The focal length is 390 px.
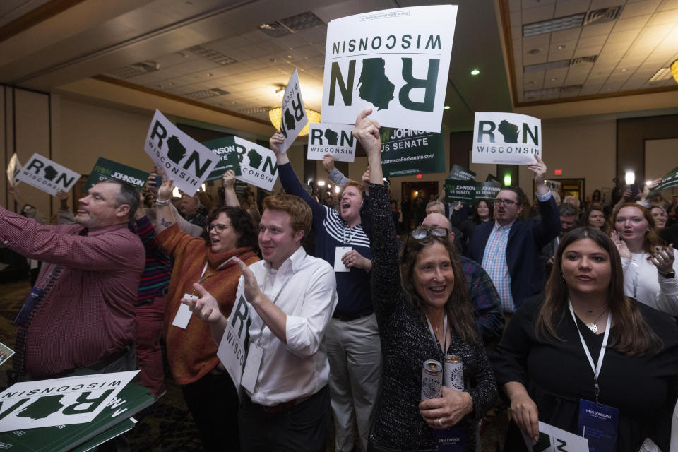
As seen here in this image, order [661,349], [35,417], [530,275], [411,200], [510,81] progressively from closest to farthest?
1. [35,417]
2. [661,349]
3. [530,275]
4. [510,81]
5. [411,200]

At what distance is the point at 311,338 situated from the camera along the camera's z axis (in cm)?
141

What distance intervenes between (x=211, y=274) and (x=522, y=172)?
1463cm

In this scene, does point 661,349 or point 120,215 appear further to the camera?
point 120,215

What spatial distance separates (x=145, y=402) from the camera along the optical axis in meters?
1.12

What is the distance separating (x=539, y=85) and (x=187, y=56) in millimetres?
9132

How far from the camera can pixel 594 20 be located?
6.90 m

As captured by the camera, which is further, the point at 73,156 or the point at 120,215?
the point at 73,156

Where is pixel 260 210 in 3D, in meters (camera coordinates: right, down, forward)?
(-2.84, -0.58, 14.28)

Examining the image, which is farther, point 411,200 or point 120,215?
point 411,200

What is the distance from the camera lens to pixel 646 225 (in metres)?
2.54

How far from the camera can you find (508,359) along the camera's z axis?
1.58 meters

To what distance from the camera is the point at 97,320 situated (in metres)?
1.82

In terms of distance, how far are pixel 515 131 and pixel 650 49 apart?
7.62 meters

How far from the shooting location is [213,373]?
6.61ft

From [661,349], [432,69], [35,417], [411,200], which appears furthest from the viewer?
[411,200]

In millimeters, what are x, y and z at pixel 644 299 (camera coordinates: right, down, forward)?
(1687, 404, 2164)

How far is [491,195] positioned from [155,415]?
4.87 m

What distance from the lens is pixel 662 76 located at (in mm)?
10031

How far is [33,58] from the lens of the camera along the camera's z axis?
23.9 feet

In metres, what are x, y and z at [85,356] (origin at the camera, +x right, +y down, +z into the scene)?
(-1.16, 0.60, 1.80)

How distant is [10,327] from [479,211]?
6.23 m

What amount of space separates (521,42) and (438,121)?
25.4 feet
